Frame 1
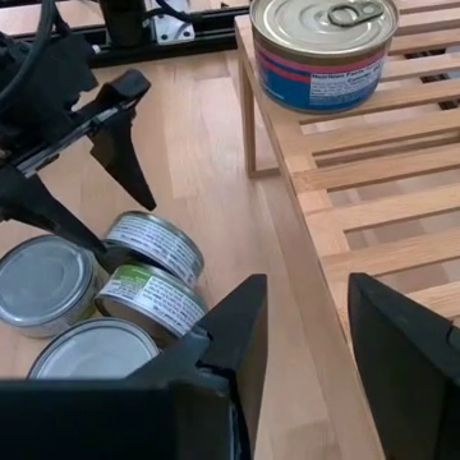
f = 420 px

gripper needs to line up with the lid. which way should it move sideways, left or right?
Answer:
left
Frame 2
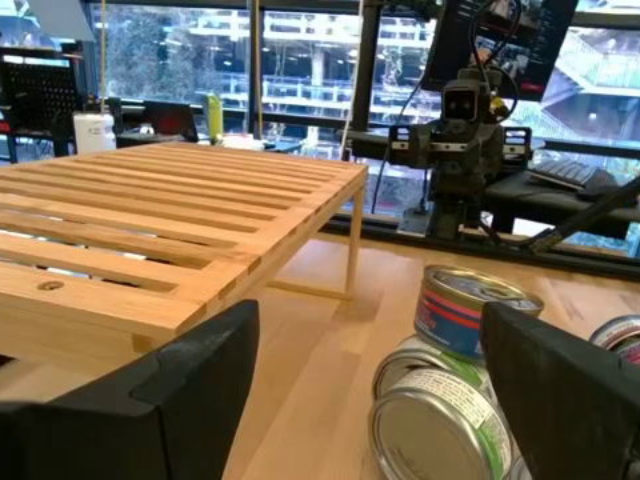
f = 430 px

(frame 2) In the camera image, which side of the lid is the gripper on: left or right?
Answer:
left
